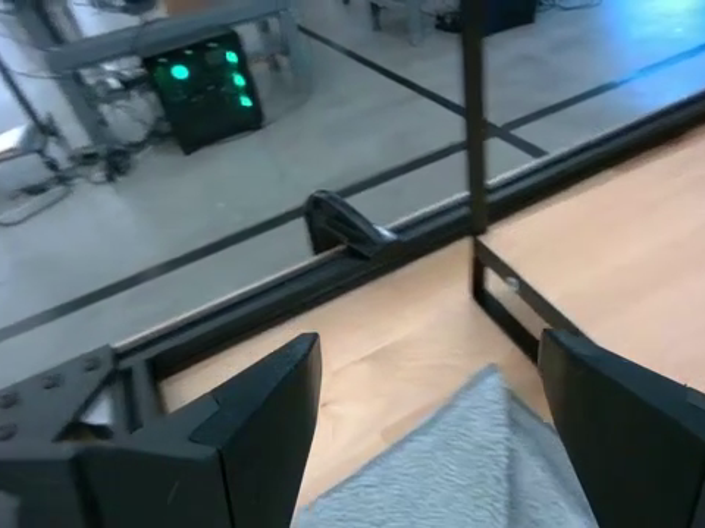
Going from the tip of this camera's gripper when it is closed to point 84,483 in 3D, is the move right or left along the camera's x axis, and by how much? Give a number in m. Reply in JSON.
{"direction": "left", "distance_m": 0.038}

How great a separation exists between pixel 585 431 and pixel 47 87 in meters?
3.492

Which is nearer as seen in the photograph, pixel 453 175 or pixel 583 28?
pixel 453 175

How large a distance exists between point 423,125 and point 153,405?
2.274 meters

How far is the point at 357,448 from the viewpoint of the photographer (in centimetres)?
21.6

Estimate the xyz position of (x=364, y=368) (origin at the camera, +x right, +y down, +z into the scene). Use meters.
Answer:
(0.007, 0.055, 0.249)

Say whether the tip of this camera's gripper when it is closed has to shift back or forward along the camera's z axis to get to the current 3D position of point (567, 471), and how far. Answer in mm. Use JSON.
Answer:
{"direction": "forward", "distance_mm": 74}

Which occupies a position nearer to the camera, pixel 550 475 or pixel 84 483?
pixel 84 483

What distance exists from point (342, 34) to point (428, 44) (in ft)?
2.477

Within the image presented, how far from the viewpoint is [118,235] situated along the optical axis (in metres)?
2.073

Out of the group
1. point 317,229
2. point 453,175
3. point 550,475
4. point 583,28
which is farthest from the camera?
point 583,28

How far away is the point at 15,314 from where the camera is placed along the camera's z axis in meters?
1.794

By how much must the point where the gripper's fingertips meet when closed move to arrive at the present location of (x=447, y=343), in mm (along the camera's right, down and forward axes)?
(33, 23, 143)

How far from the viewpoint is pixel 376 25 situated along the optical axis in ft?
11.549

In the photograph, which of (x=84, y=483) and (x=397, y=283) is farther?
(x=397, y=283)

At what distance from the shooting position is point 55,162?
2663mm

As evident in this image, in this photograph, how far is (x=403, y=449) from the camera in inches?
7.27

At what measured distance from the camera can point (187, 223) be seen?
2048 millimetres

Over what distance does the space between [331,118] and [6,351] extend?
1755 mm

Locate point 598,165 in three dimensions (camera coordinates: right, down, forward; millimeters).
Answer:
(184, -74, 344)

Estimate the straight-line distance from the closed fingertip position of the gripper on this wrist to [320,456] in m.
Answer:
0.131

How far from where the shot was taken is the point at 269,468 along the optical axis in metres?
0.075

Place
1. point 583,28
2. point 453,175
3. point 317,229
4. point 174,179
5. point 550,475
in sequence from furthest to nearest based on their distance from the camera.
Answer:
point 583,28
point 174,179
point 453,175
point 317,229
point 550,475

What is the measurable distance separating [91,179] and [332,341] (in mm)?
2637

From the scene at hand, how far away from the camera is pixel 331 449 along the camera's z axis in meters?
0.218

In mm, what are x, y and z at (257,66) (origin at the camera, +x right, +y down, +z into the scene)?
(-604, -1271, 3115)

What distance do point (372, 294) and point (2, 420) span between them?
7.68 inches
